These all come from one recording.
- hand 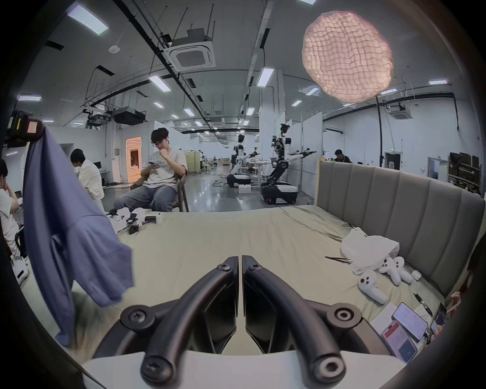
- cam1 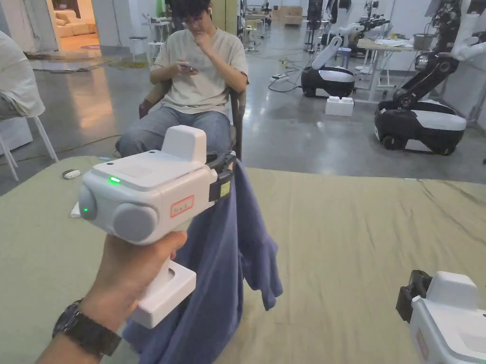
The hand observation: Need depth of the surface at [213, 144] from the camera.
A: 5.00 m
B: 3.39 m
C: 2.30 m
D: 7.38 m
D
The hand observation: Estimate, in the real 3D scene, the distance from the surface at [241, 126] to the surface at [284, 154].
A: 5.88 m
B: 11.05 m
A
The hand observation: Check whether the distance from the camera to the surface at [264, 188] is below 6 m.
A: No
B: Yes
B
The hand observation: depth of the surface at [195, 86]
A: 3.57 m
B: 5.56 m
B
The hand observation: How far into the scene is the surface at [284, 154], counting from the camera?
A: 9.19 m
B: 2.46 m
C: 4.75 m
B
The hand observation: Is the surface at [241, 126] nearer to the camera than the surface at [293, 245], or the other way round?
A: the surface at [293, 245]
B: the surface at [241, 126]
A
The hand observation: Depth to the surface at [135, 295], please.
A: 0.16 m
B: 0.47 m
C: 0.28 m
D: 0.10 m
C
